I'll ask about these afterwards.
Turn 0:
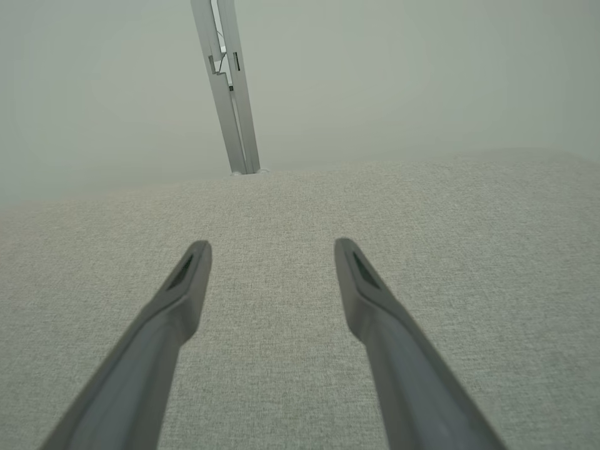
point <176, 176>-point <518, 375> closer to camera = Point <518, 375>.
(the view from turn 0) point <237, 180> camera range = 45.1 cm.
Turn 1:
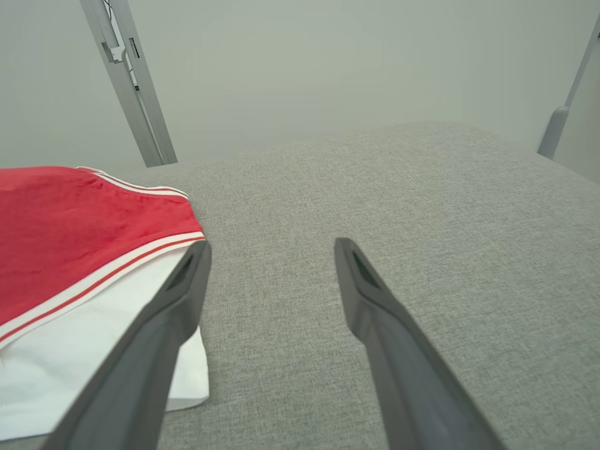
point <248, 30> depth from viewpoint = 57.7 cm.
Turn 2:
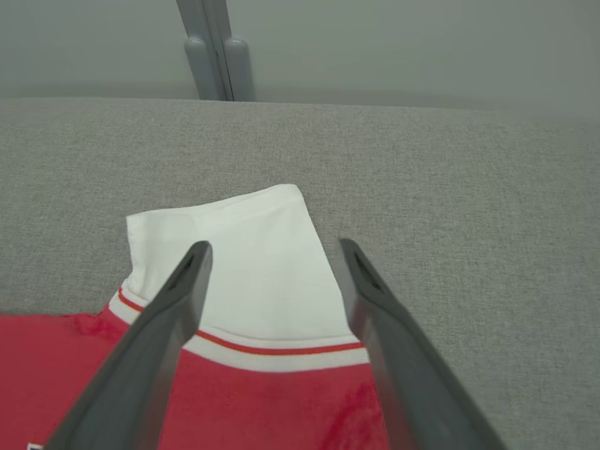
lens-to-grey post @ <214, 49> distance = 50.3 cm.
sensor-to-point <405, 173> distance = 25.3 cm.
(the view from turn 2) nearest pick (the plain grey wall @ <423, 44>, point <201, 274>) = Point <201, 274>.
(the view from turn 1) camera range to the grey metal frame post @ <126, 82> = 57.8 cm.
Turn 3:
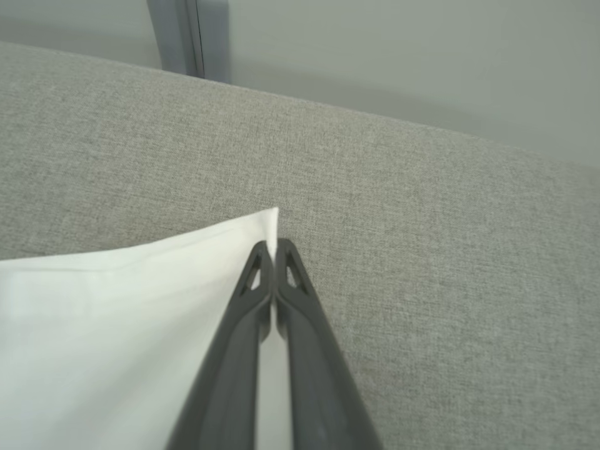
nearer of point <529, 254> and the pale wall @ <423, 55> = Point <529, 254>.
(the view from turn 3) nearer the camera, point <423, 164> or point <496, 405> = Point <496, 405>.
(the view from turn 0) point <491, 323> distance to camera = 22.7 cm.
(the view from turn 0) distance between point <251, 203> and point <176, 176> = 48.4 cm.
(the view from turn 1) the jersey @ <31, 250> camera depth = 19.7 cm.
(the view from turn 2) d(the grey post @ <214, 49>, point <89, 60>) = 24.2 cm.
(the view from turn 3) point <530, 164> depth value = 20.9 cm.
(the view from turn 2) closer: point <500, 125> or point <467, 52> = Point <500, 125>.
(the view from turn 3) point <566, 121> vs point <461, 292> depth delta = 33.3 cm.
